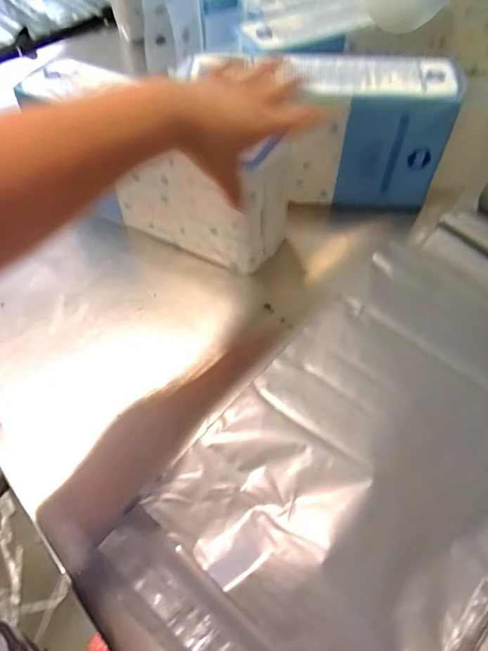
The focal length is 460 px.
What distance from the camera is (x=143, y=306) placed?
0.562 m

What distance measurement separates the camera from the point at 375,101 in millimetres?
530

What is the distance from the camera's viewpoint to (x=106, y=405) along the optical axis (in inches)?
20.00

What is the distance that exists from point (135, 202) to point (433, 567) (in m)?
0.509

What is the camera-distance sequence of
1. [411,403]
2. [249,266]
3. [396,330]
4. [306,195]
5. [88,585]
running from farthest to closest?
1. [306,195]
2. [249,266]
3. [396,330]
4. [411,403]
5. [88,585]

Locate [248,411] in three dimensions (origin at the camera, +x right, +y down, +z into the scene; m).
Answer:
(0.005, 0.086, 0.459)

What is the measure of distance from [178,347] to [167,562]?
0.227m

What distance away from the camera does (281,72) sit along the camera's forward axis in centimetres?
44.2

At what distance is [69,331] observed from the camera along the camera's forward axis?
0.535 meters

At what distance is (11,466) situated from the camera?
0.460 meters

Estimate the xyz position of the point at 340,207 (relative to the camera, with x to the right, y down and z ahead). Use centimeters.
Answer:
(13.9, -17.0, 66.3)

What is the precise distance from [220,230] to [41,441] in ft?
0.986

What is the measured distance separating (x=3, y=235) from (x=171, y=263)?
1.049 ft

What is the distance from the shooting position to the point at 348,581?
0.371 m

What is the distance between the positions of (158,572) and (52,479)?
0.145 m

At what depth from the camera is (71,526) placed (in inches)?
15.94

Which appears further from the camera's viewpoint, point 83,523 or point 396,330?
point 396,330

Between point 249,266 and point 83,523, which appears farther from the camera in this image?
point 249,266

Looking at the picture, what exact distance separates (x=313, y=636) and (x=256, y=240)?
1.260ft

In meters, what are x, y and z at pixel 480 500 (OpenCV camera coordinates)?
(0.208, 0.154, 0.405)

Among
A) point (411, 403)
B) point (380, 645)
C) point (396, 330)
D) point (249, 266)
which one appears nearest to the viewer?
point (380, 645)

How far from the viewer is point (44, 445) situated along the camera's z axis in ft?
1.560

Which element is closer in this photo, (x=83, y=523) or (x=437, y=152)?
(x=83, y=523)
